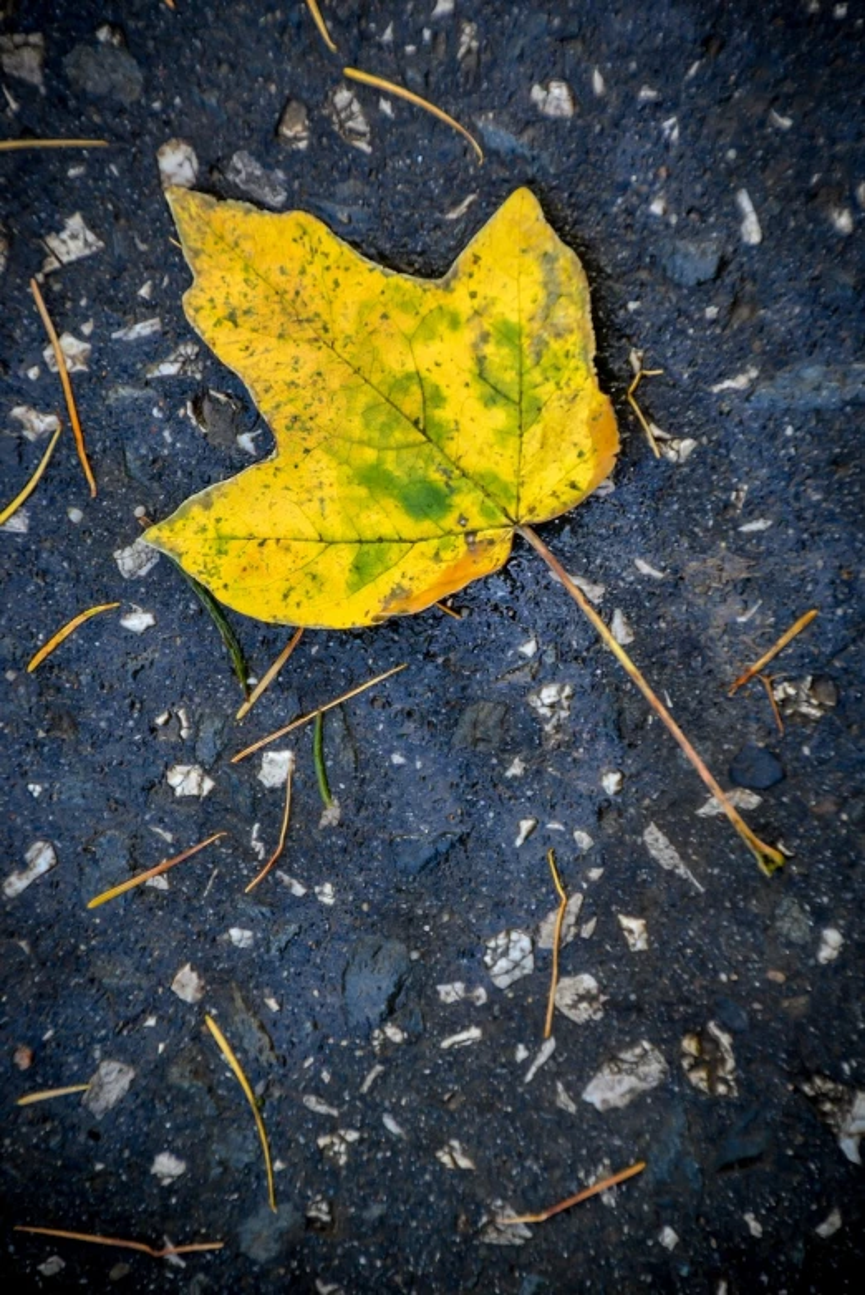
1. Tell me the distance from the camera to point (24, 822). Give it in meters.
Around 0.152 m.
2. nearer the camera? point (133, 704) or point (478, 262)
Point (478, 262).
3. Please compute the straight-line distance between the grey stone fleck at (105, 73) and the yellow maple leaf at (395, 423). Give it in meters.
Around 0.070 m.
4. Report the depth value at the yellow maple leaf at (395, 423). Give it in meters.
Around 0.129 m.
